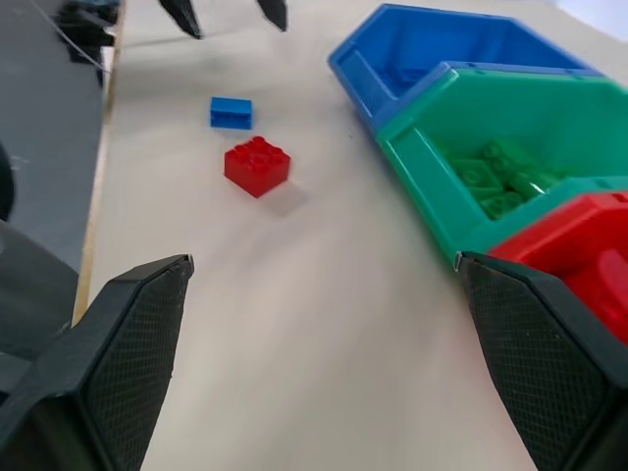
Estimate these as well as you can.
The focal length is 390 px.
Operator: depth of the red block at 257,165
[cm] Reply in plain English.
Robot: The camera sees the red block at 257,165 at a depth of 24.9 centimeters.
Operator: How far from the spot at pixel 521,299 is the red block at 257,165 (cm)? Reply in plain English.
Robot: The actual distance between the red block at 257,165 and the spot at pixel 521,299 is close to 19.8 centimeters.
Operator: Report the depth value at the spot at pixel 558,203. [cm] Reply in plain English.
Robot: From the viewpoint of this photo, the spot at pixel 558,203 is 17.9 centimeters away.
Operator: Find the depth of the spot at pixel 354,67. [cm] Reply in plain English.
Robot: The spot at pixel 354,67 sits 31.7 centimeters from the camera.
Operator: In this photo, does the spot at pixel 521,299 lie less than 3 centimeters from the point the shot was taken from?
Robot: no
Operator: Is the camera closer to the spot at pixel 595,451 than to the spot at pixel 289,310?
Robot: yes
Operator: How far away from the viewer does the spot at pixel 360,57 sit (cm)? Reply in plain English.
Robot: The spot at pixel 360,57 is at a depth of 31.3 centimeters.
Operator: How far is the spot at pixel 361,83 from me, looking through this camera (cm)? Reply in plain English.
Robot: The image puts the spot at pixel 361,83 at a depth of 30.6 centimeters.
